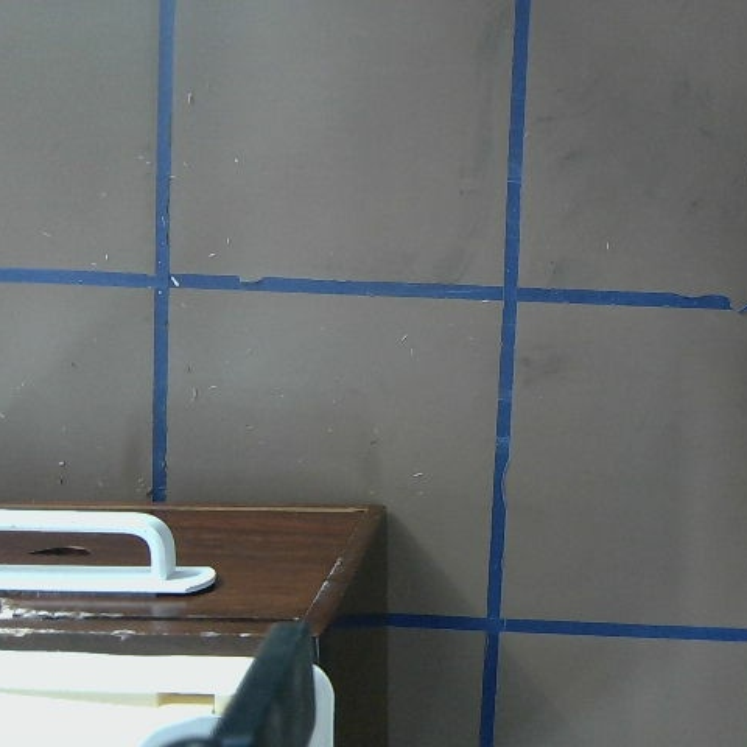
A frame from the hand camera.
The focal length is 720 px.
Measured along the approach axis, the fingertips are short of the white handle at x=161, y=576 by 0.220 m.
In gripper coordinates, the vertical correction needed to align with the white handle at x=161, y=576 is 0.074 m down.
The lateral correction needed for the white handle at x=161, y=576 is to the left.
